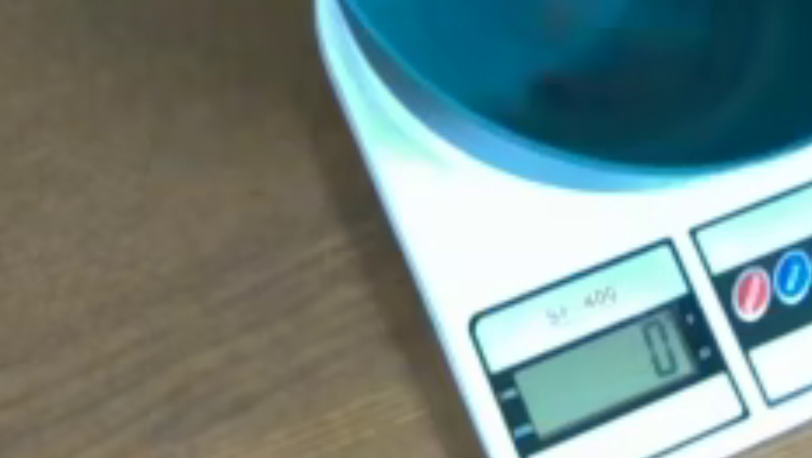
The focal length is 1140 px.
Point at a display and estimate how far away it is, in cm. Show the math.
Pixel: (628, 361)
Opposite edges: (525, 408), (679, 341)
Size in the image = sqrt((679 - 525)^2 + (408 - 341)^2) = 168 px
Real size ≈ 5.0 cm
Distance from the camera = focal length * real size / size in the image = 1140 * 5.0 / 168 = 33.9 cm
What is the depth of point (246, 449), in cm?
32.6
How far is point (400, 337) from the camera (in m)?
0.34
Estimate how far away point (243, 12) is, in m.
0.38
